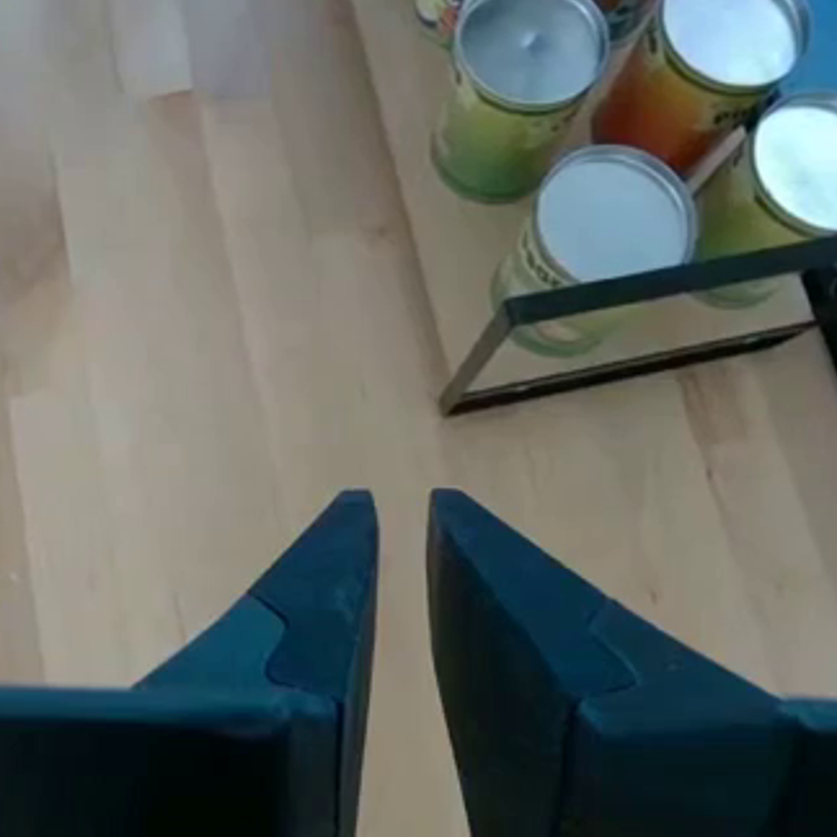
**Should the end effector go left or right so it's aligned with the can near column 528, row 47?**
Right, judging by the image.

**Is the can near column 528, row 47 beyond where the jaws end up after a 700 millimeters advance along their pointing direction? Reply YES or NO.**
NO.

**Compute the up-down displacement of the can near column 528, row 47 from the gripper's pointing axis in the end effector's frame. Give it in millimeters.**
Jog 68 millimeters up.

